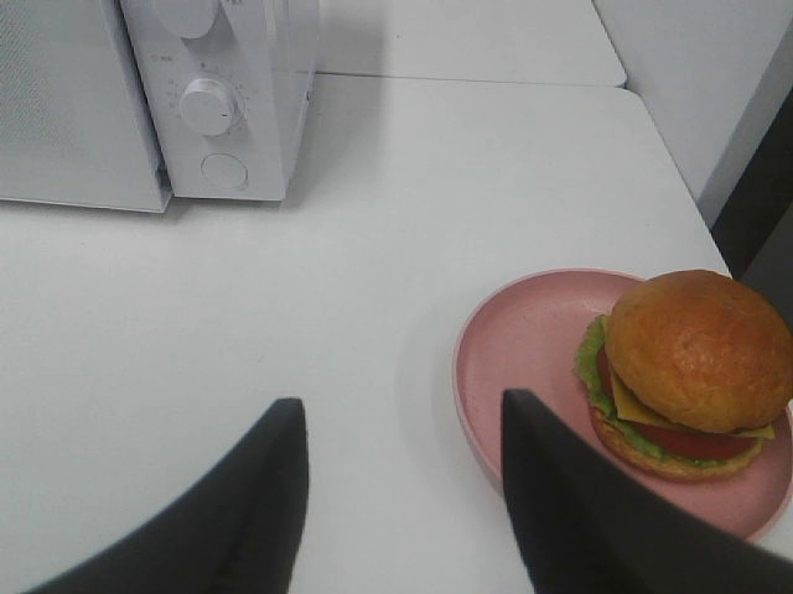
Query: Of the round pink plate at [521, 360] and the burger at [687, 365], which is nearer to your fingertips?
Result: the burger
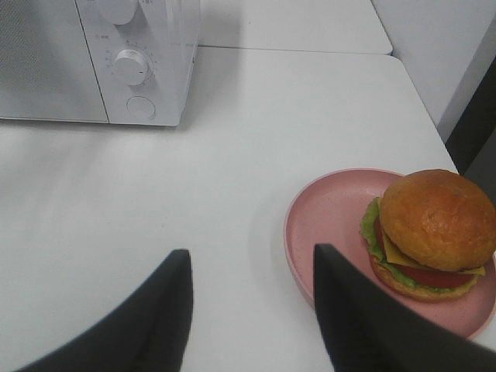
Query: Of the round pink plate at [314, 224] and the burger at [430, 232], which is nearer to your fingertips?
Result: the burger
